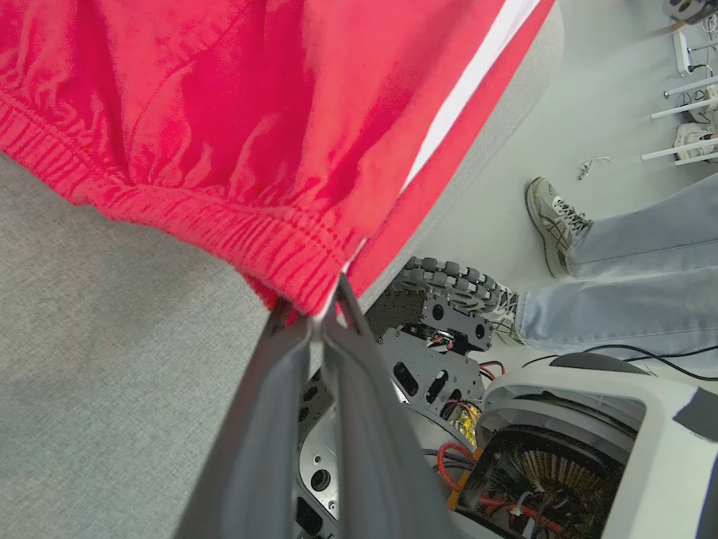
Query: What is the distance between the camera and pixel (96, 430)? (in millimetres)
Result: about 177 millimetres
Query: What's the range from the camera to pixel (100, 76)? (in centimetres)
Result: about 16.0 centimetres
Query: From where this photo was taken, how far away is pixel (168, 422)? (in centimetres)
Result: about 20.2 centimetres
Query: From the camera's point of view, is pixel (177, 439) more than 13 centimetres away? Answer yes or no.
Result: yes
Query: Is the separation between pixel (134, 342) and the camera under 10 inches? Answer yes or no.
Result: yes
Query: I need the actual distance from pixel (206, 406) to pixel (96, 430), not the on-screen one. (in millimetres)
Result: about 59 millimetres
